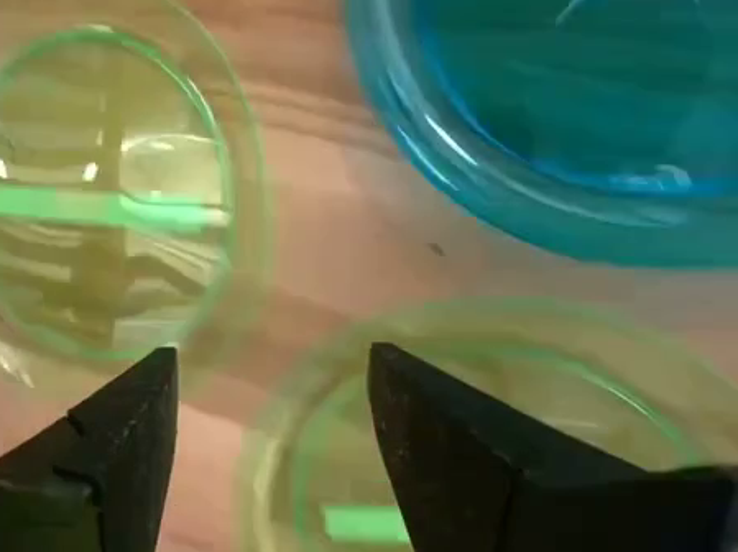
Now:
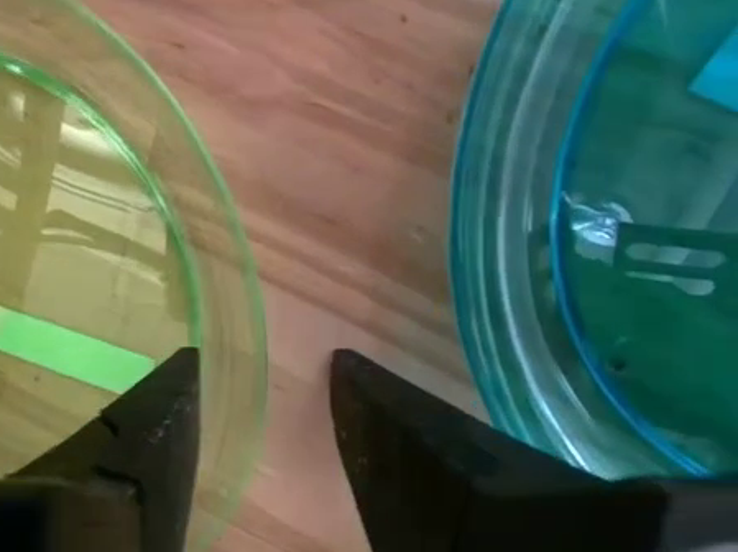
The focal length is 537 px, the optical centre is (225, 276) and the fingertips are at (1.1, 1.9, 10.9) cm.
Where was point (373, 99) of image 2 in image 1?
out of view
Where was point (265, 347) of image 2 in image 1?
[265, 175]
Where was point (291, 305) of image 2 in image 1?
[281, 137]
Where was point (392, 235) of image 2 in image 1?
[333, 71]
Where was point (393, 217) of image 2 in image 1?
[331, 60]
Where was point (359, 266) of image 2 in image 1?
[318, 99]
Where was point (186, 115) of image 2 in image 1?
[209, 32]
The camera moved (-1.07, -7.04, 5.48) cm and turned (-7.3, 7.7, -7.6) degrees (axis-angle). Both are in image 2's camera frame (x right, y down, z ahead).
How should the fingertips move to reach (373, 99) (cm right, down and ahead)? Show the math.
Same point in image 1: out of view, so can't triangulate
Estimated depth ~ 9.5 cm
Right of the camera = (x - centre x) * depth / focal length = (373 - 225) * 9.5 / 537 = 2.6 cm
Down from the camera = (y - centre y) * depth / focal length = (99 - 276) * 9.5 / 537 = -3.1 cm
Offset = (right, down, depth) - fingertips = (2.6, -3.1, 9.5) - (1.1, 1.9, 10.9) = (1.5, -5.0, -1.4) cm
If I closed now, would that point be between the fingertips? no
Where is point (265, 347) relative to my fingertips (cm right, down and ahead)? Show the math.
Same point in image 1: (265, 175)
Lens distortion: small
Without the rotation = (265, 175) rotated by (7.3, -7.7, 7.6) degrees = (211, 104)
Disparity in y = 104 - 347 = -243 px
Pixels from centre = 104 - 276 = -172 px
Depth = (focal length * move down - pixels from centre * move ahead) / disparity = (537 * (-7.04) - (-172) * 5.48) / (-243) = (-3780.48 - (-942.56)) / (-243) = -2837.92 / (-243) = 11.7 cm
Right of the camera = (x - centre x) * depth / focal length = (265 - 225) * 11.7 / 537 = 0.9 cm
Down from the camera = (y - centre y) * depth / focal length = (347 - 276) * 11.7 / 537 = 1.5 cm
Offset = (right, down, depth) - fingertips = (0.9, 1.5, 11.7) - (1.1, 1.9, 10.9) = (-0.2, -0.4, 0.8) cm
If I closed now, would that point be between the fingertips? maybe
